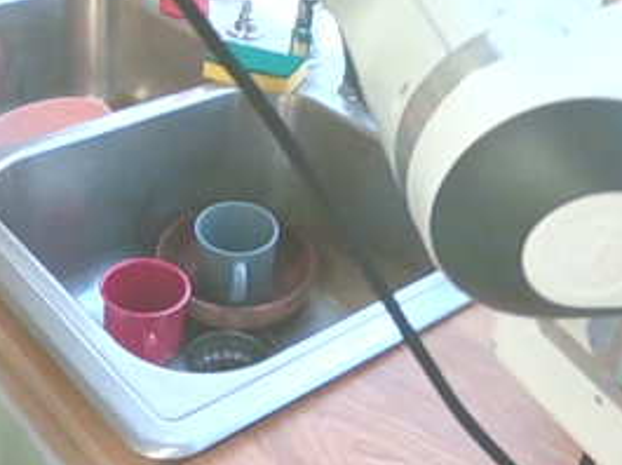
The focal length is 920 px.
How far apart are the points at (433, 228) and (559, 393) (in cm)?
19.8
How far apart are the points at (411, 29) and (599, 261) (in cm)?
11.8
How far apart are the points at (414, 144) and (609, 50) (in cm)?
6.7
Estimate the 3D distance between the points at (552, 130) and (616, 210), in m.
0.031
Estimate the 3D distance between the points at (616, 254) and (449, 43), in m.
0.095
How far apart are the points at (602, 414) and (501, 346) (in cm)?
7.2
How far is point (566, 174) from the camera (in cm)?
27.3
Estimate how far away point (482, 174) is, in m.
0.285
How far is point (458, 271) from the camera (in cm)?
30.5
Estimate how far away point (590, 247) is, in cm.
28.5
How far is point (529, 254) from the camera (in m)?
0.288
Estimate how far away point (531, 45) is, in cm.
30.1
